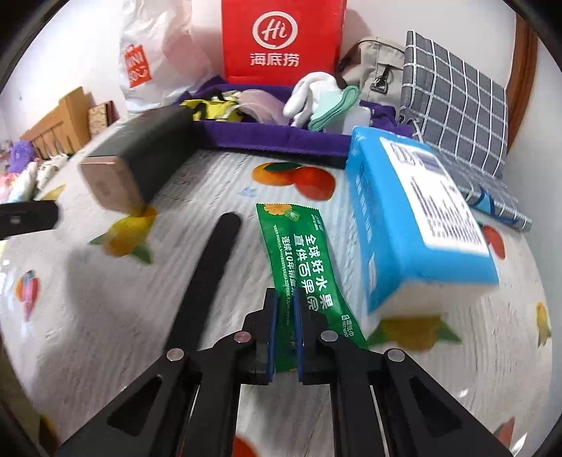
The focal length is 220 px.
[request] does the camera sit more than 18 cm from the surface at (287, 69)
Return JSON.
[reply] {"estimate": true}
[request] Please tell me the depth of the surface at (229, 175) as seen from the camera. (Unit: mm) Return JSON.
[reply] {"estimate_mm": 209}
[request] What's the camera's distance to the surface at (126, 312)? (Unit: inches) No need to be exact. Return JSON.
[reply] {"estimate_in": 5}
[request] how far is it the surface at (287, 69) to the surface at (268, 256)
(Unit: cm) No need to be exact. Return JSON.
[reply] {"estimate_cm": 37}
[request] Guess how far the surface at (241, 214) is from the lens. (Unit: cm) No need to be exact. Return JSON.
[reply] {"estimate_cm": 18}
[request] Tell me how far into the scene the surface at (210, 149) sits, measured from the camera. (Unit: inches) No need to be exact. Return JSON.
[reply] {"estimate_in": 9}
